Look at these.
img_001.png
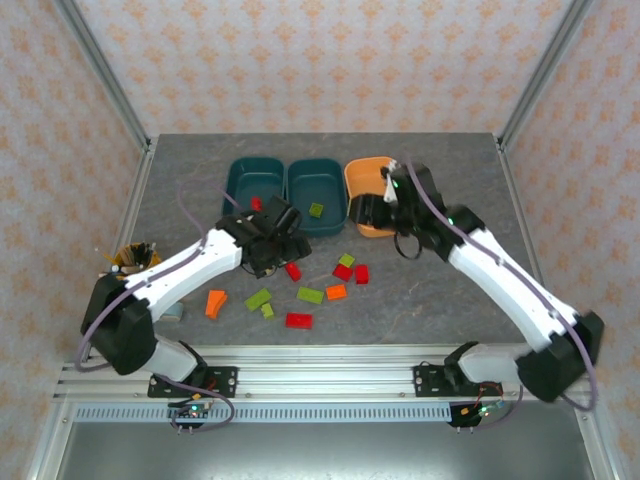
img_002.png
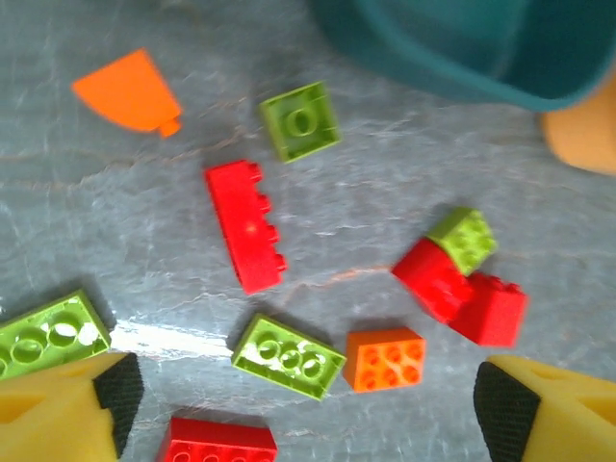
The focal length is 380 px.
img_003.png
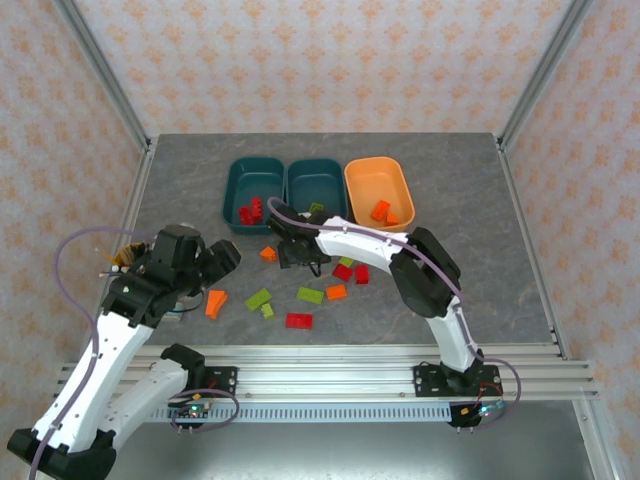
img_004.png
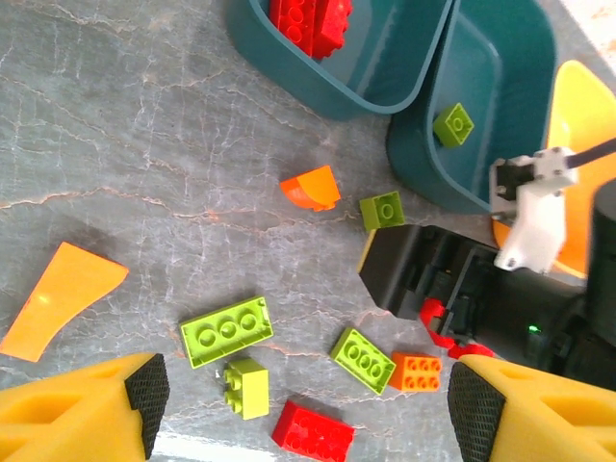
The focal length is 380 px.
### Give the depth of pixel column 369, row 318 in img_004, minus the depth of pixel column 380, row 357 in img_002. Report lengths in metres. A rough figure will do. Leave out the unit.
0.12

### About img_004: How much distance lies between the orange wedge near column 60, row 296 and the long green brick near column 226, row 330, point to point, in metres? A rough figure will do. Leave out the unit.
0.11

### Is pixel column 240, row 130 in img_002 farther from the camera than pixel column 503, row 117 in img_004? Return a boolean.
False

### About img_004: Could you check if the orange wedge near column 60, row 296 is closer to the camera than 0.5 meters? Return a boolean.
True

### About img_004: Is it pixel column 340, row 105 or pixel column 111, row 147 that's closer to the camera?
pixel column 111, row 147

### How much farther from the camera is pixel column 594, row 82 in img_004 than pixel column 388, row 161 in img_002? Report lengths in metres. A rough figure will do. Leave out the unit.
0.23

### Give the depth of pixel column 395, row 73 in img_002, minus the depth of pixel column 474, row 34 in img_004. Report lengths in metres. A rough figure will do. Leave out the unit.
-0.24

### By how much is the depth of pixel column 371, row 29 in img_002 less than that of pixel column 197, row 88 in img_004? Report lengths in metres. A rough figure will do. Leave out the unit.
0.13

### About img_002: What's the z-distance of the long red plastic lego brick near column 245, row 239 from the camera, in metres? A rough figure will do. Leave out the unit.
0.18

